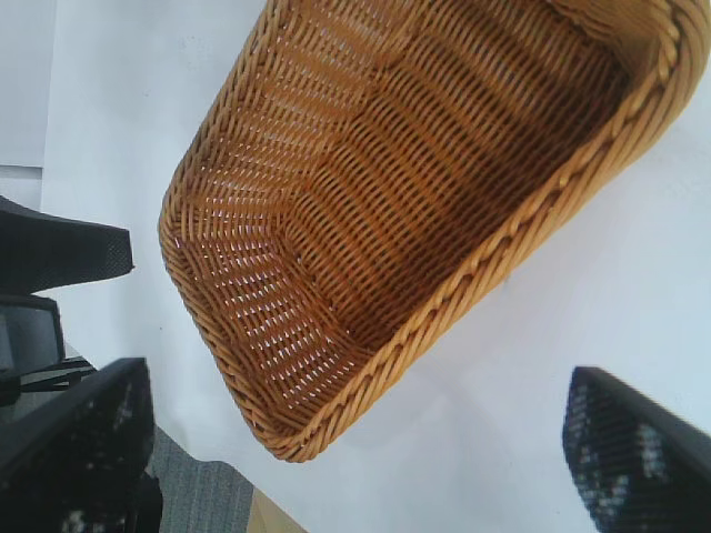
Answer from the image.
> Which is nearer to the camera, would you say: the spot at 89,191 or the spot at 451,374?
The spot at 451,374.
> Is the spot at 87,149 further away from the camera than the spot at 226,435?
Yep.
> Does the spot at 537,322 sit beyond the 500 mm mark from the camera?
Nope.
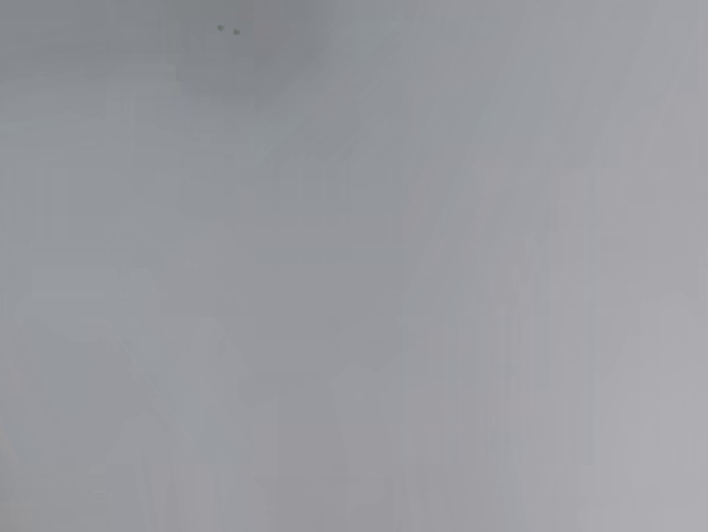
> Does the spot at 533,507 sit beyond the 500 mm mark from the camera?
Nope.
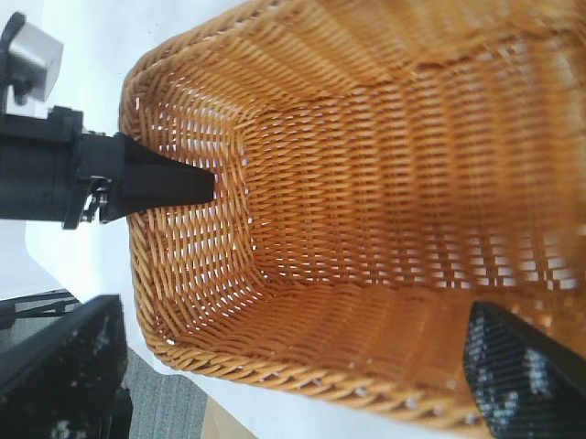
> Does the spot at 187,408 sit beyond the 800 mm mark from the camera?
Yep.
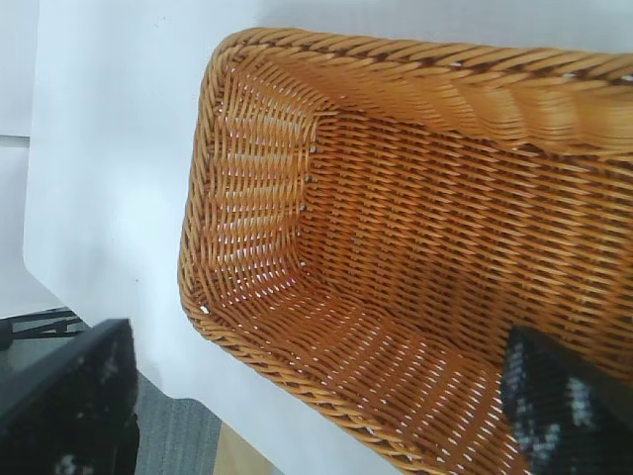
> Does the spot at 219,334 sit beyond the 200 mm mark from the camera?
Yep.
